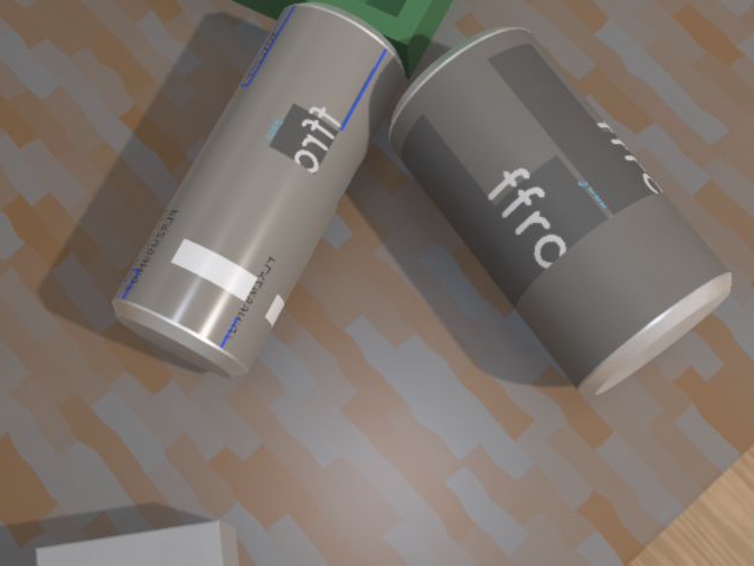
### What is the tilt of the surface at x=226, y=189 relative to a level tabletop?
approx. 7°

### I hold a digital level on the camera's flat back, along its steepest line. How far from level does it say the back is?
approx. 17°

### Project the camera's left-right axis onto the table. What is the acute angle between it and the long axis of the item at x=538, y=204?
approx. 55°

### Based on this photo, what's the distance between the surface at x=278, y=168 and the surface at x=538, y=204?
approx. 3.6 inches

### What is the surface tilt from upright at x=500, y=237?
approx. 35°

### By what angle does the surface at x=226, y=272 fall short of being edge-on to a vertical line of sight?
approx. 66°

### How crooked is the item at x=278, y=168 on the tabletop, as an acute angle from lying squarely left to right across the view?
approx. 63°

